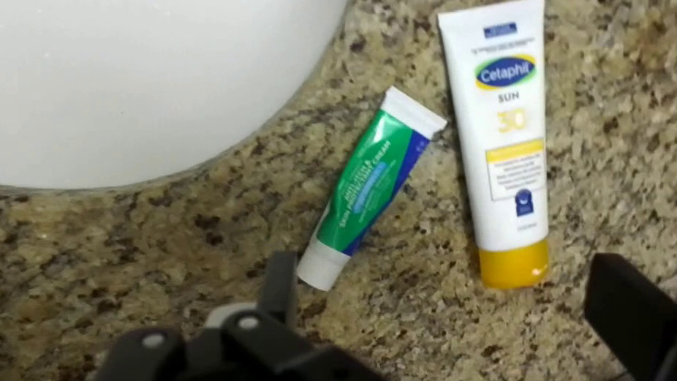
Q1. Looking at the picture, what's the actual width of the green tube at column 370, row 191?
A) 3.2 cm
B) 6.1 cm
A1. A

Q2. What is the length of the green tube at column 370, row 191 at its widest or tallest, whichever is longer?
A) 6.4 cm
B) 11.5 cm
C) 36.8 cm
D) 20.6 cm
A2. B

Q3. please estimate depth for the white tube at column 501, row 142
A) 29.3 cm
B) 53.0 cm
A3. A

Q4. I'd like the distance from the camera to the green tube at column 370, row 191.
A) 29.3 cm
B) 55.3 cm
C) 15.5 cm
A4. A

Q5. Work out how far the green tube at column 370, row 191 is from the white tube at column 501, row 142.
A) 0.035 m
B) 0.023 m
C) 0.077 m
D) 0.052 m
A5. C

